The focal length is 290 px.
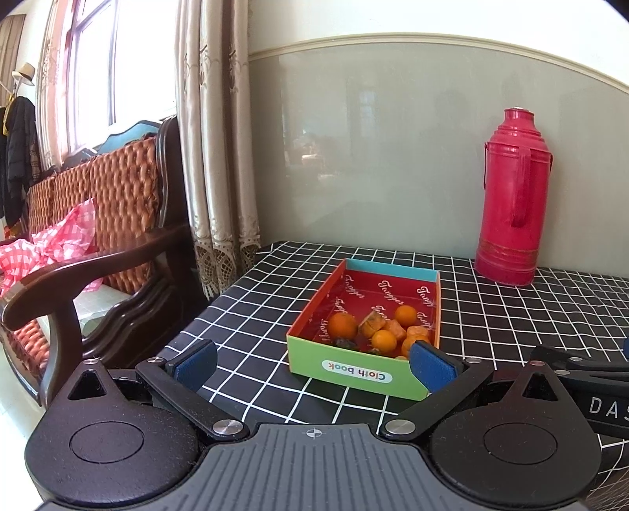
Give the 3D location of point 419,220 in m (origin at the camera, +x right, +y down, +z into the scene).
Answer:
(0.253, -0.122, 0.667)

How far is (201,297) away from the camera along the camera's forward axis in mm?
837

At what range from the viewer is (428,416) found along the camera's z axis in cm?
6.4

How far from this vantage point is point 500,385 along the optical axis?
7.7 cm

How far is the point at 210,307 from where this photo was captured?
1.555ft

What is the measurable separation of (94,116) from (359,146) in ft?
4.446

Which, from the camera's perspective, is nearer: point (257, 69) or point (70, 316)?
point (70, 316)

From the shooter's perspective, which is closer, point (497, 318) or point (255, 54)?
point (497, 318)

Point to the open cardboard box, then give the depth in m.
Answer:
(356, 369), 0.292 m

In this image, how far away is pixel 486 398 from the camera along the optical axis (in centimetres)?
7.8

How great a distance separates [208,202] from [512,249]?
0.682m

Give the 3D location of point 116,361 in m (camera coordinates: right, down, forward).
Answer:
(-0.470, 0.214, 0.563)

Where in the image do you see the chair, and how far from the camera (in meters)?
(98, 243), 0.833 meters

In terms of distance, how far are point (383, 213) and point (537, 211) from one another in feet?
1.205

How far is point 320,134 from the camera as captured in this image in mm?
671

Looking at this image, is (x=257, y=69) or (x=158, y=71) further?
(x=158, y=71)

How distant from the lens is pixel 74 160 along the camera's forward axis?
95.2cm

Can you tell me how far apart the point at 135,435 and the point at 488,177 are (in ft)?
2.093

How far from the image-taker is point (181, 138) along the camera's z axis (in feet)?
2.125
